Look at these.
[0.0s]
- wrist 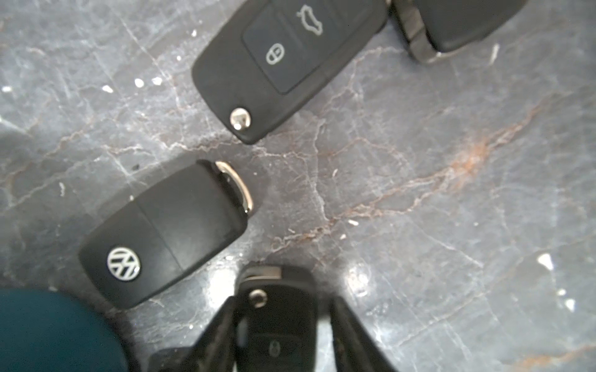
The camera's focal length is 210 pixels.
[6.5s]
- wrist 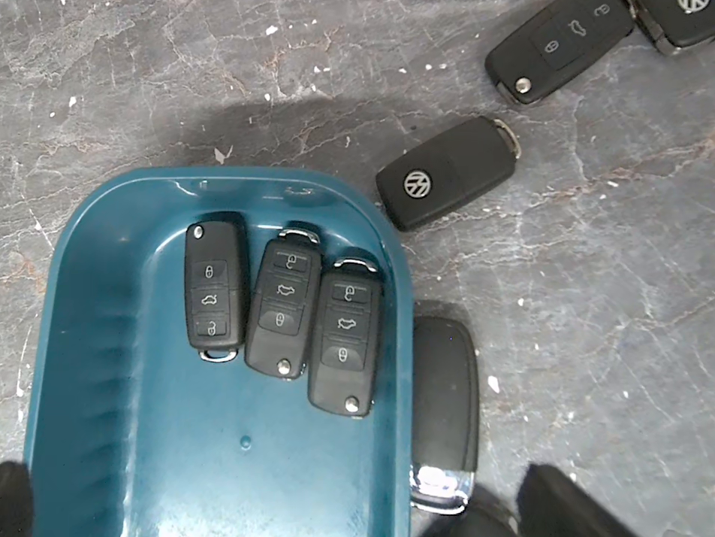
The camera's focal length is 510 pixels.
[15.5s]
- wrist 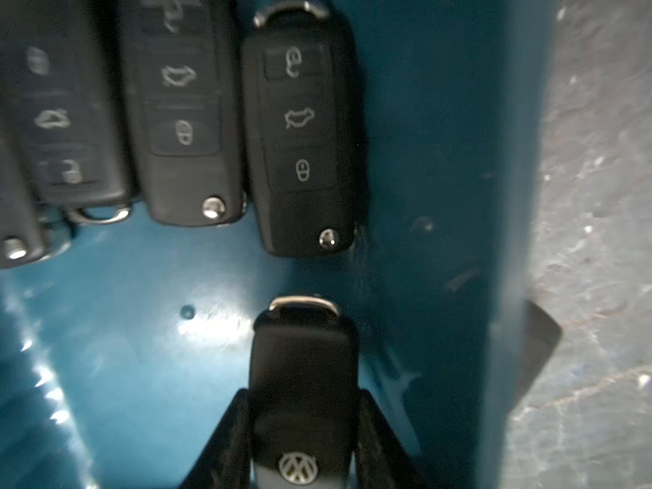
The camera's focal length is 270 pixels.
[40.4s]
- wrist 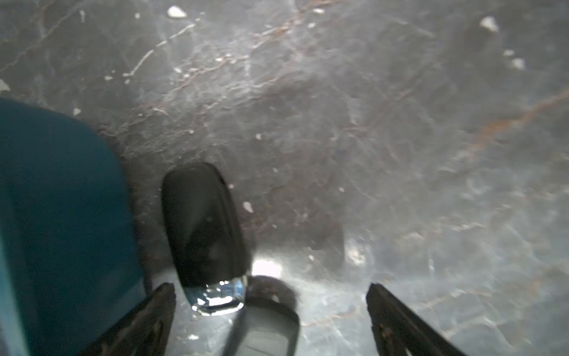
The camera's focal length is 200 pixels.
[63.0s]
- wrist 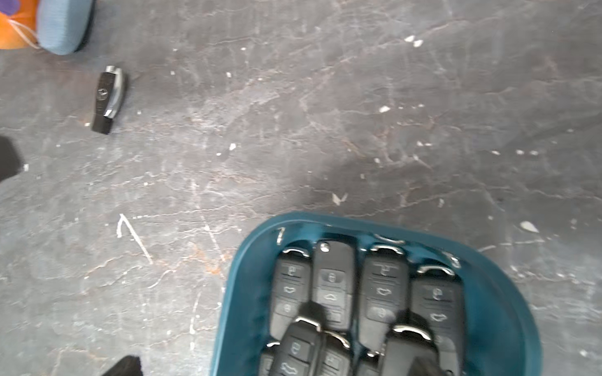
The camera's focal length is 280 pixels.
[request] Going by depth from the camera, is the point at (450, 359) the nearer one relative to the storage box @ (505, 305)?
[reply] no
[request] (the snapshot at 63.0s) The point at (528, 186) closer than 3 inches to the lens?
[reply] no
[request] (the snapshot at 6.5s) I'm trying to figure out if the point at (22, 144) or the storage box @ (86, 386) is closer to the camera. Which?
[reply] the storage box @ (86, 386)
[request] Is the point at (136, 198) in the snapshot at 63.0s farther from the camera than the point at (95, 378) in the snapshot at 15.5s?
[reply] yes
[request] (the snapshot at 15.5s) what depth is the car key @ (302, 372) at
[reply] about 3.2 inches
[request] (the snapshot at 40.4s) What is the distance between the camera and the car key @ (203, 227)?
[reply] about 4.0 inches
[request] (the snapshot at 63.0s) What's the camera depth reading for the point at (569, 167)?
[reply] about 7.5 inches
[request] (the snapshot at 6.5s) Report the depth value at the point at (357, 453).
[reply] about 10.4 inches
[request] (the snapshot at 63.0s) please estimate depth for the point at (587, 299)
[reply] about 7.0 inches
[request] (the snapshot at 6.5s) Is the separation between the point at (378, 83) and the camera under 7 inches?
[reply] no
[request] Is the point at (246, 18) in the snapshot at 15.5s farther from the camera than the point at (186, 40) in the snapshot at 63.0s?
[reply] no
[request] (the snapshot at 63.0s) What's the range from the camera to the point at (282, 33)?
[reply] about 10.4 inches
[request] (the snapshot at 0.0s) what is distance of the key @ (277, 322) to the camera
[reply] about 3.1 inches
